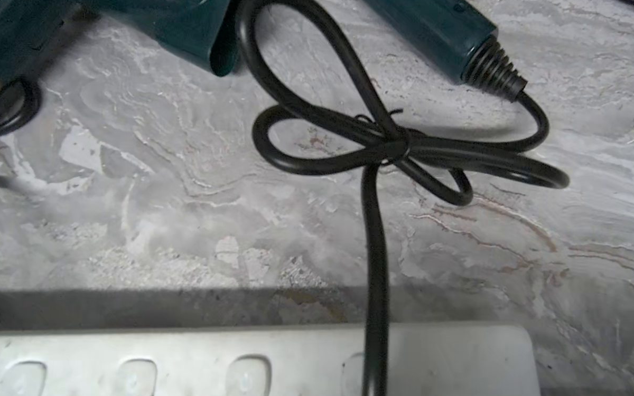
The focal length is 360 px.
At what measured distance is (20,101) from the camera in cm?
24.7

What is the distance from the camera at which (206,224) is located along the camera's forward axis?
0.192 m

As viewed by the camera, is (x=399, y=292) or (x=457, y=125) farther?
(x=457, y=125)

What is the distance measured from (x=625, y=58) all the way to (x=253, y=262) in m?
0.240

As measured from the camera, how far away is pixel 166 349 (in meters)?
0.137

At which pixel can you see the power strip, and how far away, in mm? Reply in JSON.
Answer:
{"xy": [462, 376], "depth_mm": 113}

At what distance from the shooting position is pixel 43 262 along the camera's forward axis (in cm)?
19.7

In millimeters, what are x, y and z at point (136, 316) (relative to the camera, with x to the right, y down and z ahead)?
(-82, 53, 177)

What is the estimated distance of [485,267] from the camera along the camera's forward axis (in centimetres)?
15.6

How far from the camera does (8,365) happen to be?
145mm

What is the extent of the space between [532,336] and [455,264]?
4.4cm

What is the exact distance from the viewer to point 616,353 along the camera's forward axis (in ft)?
0.427

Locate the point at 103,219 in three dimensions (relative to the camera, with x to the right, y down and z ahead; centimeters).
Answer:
(-10.8, 1.2, 20.3)

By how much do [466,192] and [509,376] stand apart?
8.3 cm

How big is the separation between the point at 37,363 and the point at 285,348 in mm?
92

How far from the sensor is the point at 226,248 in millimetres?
184

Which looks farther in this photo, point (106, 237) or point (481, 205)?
point (106, 237)

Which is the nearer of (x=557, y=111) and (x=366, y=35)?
(x=557, y=111)
